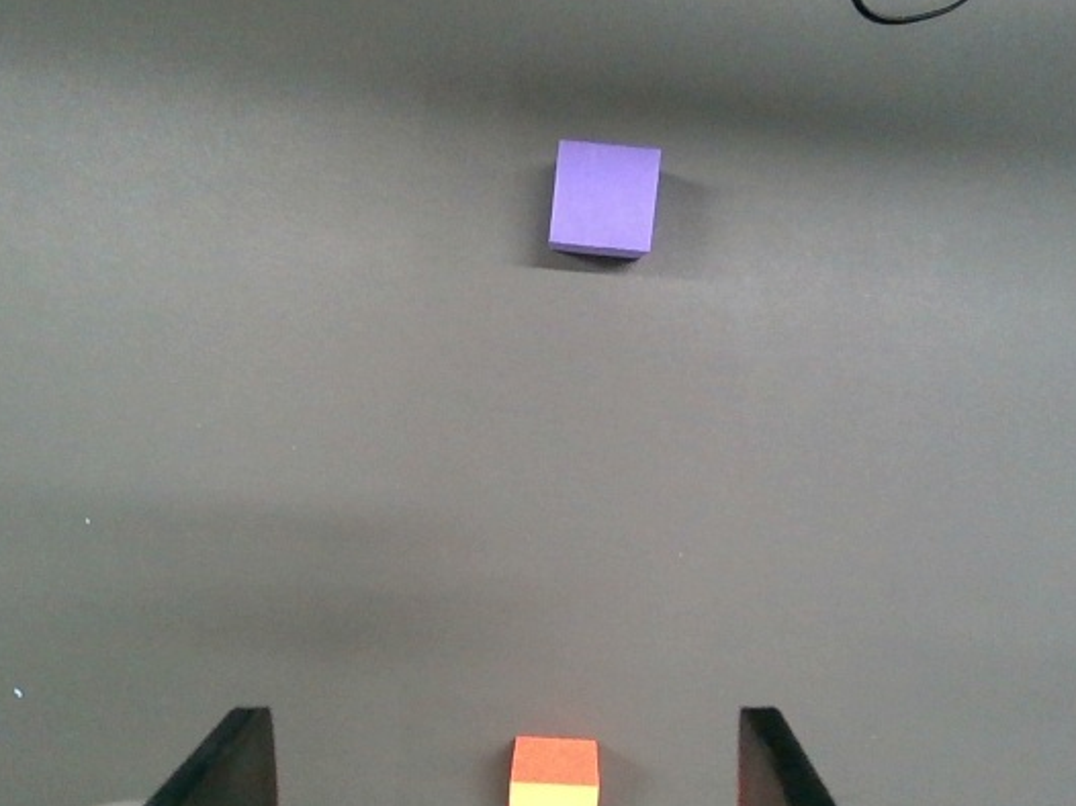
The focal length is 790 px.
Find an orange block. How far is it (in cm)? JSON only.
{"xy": [553, 770], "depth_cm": 54.7}
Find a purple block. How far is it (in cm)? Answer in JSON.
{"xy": [604, 205], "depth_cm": 47.2}
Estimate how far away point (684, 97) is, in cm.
51.7
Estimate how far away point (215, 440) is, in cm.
55.9
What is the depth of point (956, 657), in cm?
57.1
